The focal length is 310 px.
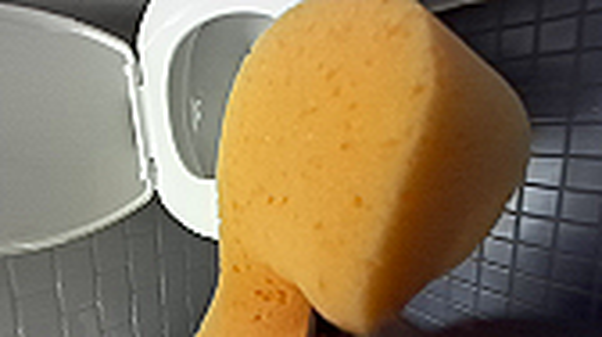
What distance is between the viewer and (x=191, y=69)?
53.5 centimetres

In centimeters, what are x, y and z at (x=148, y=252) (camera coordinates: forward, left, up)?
(87.7, 40.4, -22.9)

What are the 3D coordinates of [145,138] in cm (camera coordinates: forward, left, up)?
(54.1, 25.5, 5.8)

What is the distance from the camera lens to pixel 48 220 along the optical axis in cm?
48.4

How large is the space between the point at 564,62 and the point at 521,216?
25.1cm

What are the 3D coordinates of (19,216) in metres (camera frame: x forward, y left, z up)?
(0.466, 0.409, -0.068)

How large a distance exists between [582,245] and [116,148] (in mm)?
765

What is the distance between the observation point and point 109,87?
0.531 metres

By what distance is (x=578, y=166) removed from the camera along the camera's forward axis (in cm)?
47.0

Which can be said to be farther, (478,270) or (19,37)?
(478,270)

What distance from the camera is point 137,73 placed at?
53.8 centimetres

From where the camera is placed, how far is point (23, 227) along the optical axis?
1.532 ft

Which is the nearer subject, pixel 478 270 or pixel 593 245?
pixel 593 245

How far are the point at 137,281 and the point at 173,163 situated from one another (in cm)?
52.7

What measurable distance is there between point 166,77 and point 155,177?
0.175 m

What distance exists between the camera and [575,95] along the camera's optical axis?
0.465m

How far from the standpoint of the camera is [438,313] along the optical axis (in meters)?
0.656

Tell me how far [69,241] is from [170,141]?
460mm

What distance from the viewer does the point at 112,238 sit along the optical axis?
0.809 meters

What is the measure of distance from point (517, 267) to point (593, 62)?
340 millimetres
